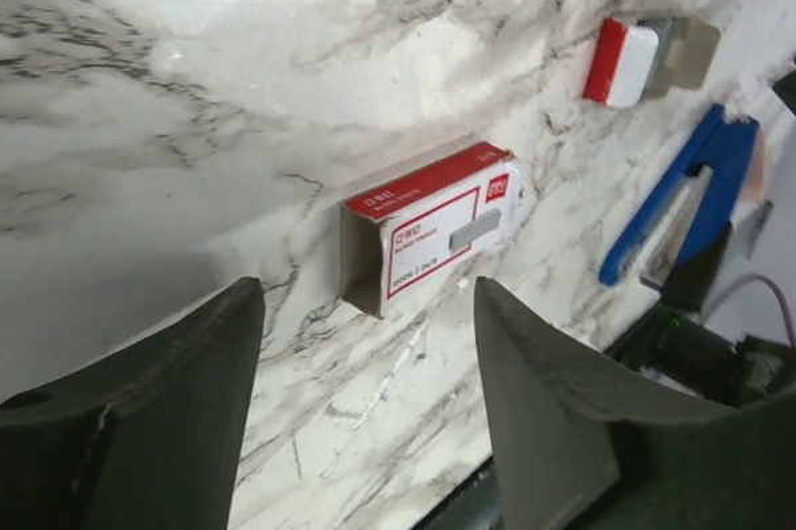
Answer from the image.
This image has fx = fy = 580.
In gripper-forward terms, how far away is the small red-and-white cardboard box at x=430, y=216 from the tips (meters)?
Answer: 0.036 meters
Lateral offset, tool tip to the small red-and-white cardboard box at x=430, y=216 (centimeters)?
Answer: right by 1.9 centimeters
